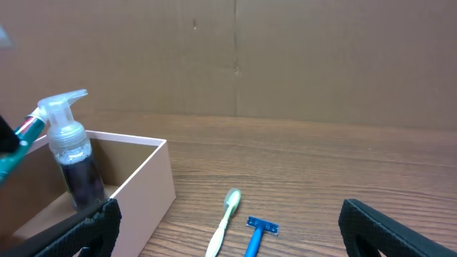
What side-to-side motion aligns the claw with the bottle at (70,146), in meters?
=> 0.203 left
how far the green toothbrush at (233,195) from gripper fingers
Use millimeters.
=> 250
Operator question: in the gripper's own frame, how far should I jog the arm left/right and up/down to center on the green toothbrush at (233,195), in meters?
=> 0.009 right; 0.158 down
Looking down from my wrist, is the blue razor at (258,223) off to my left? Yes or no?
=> no
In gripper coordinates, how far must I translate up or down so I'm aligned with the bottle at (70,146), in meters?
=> 0.075 down
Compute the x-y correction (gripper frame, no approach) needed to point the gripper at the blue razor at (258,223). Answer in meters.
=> 0.041 right; 0.169 down
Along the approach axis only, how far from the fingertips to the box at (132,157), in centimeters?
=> 22.5
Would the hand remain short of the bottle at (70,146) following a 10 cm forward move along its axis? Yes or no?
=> yes
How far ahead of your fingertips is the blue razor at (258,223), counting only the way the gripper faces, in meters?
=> 0.152
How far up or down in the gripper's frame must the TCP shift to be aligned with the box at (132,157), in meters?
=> 0.114 down
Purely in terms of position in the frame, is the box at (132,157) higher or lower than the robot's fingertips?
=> higher
